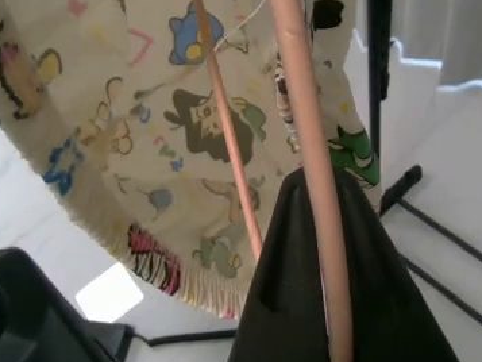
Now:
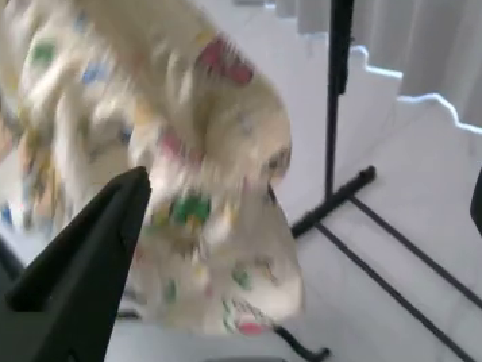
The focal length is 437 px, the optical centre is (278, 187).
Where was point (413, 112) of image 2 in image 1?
[456, 102]
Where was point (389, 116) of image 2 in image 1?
[431, 109]
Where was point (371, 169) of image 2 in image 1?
[417, 168]
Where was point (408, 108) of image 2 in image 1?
[450, 98]
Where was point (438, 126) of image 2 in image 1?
out of view
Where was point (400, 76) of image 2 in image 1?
[439, 65]
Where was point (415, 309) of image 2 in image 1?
[478, 313]
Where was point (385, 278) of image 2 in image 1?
[443, 282]
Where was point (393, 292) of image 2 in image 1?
[453, 296]
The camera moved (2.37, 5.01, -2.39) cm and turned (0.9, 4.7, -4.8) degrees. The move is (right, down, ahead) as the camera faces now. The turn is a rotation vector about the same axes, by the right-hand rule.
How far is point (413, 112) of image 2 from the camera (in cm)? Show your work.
In image 1: (456, 102)
Lens distortion: small
With the camera's turn undone = (456, 102) rotated by (-0.9, -4.7, 4.8) degrees = (421, 125)
Parallax in y = 125 − 112 = 13 px
Pixels from centre = 125 − 187 = -62 px
Depth = (focal length × move down − pixels from centre × move ahead) / parallax = (437 × 5.01 − (-62) × (-2.39)) / 13 = (2189.37 − 148.18) / 13 = 2041.19 / 13 = 157.0 cm
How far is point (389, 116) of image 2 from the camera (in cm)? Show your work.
In image 1: (431, 109)
Lens distortion: small
With the camera's turn undone = (431, 109) rotated by (-0.9, -4.7, 4.8) degrees = (397, 129)
Parallax in y = 129 − 116 = 13 px
Pixels from centre = 129 − 187 = -58 px
Depth = (focal length × move down − pixels from centre × move ahead) / parallax = (437 × 5.01 − (-58) × (-2.39)) / 13 = (2189.37 − 138.62) / 13 = 2050.75 / 13 = 157.8 cm
